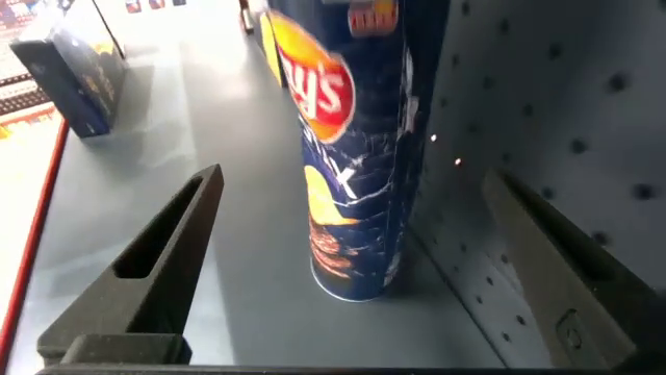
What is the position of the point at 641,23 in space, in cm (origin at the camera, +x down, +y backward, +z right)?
(-5.0, -10.2, 9.3)

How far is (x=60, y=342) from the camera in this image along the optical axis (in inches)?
2.43

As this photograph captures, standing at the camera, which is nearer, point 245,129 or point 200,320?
point 200,320

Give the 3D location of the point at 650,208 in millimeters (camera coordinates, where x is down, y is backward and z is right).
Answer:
(7, -114, 108)

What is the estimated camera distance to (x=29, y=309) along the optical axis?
0.250 meters

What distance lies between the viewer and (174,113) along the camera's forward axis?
42.9 centimetres

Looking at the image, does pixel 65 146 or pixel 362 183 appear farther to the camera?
pixel 65 146

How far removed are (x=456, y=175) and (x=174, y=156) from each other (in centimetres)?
29.9

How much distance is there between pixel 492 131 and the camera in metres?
0.168

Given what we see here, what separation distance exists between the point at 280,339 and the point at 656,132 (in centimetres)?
22.4

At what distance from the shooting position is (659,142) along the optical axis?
107mm

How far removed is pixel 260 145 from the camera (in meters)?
0.382

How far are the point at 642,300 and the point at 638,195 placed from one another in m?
0.065

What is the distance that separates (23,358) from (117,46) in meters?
0.430

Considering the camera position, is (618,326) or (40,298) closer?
(618,326)

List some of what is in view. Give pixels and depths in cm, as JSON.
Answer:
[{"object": "dark blue box", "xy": [73, 83], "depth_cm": 34.0}]

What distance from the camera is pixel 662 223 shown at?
0.369 feet

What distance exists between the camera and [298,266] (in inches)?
10.74
